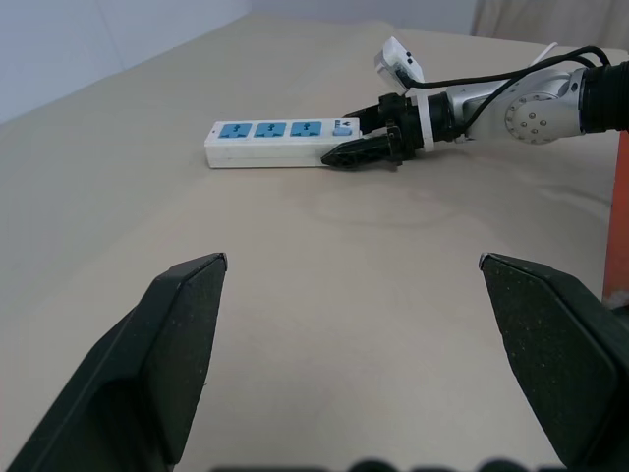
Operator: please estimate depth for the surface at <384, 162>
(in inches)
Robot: 17.1 inches.
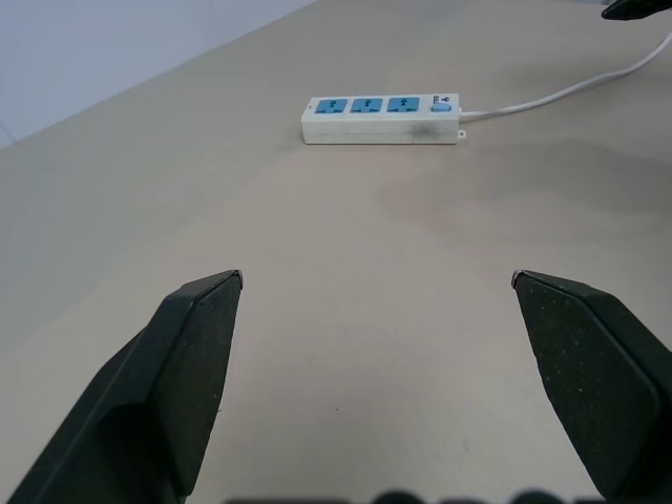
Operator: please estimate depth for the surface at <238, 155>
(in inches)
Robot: 18.9 inches.
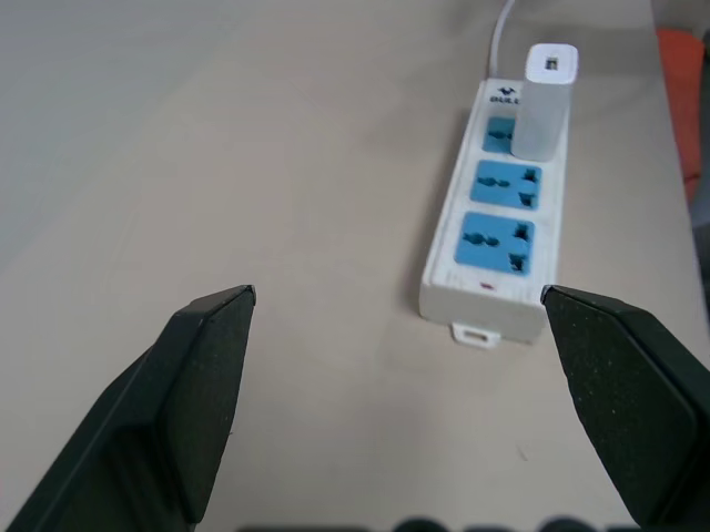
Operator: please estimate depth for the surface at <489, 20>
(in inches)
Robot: 16.0 inches.
